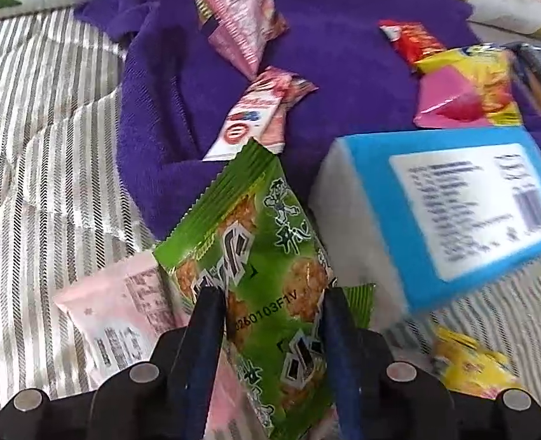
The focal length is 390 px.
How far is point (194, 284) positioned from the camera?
0.130 metres

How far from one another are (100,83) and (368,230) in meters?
0.200

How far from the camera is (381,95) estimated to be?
0.929 ft

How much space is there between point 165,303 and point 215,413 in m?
0.054

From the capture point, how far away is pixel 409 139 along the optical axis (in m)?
0.186

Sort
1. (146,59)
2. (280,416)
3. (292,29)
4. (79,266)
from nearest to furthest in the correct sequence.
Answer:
(280,416) < (79,266) < (146,59) < (292,29)

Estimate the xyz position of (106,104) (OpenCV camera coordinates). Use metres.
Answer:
(-0.107, -0.074, 0.230)

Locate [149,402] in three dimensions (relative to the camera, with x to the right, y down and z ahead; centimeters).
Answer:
(-2.4, 3.7, 7.1)

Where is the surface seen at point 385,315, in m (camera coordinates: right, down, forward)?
(0.051, 0.043, 0.164)

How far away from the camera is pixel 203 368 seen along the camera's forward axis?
8.7cm

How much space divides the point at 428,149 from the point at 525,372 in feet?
0.540

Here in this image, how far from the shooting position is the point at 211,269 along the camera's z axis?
12.5cm

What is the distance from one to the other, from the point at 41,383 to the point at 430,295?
7.07 inches

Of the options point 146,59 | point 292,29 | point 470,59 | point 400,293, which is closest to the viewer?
point 400,293

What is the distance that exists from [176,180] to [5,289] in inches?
4.22

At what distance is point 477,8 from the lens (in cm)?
38.8

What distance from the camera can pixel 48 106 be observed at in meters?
0.219

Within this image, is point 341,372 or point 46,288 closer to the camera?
point 341,372

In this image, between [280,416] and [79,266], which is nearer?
[280,416]

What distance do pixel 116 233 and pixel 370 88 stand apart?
8.37 inches

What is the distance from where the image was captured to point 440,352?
0.175 m

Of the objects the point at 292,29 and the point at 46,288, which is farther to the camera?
the point at 292,29

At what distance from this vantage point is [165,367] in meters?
0.081
